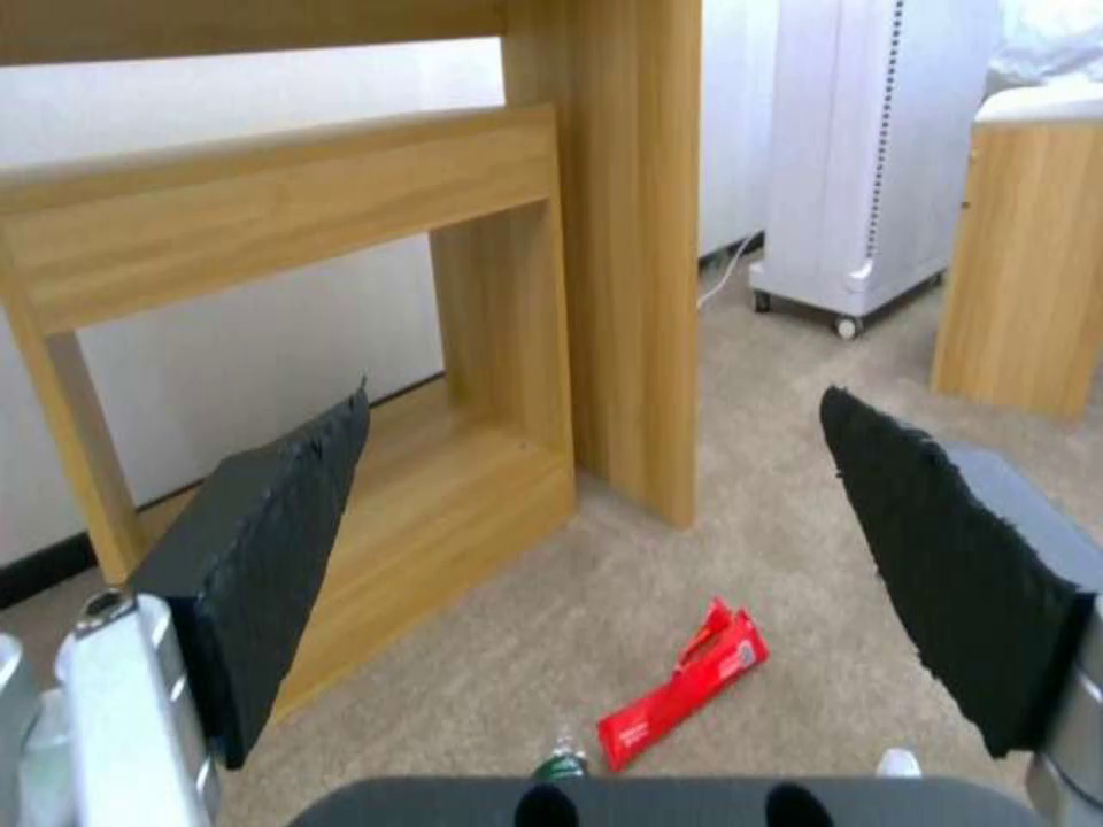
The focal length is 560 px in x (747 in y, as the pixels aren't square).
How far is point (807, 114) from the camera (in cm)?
127.6
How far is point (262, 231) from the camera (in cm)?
54.4
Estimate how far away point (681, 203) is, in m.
0.695
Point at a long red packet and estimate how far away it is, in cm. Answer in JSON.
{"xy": [684, 689], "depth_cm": 59.5}
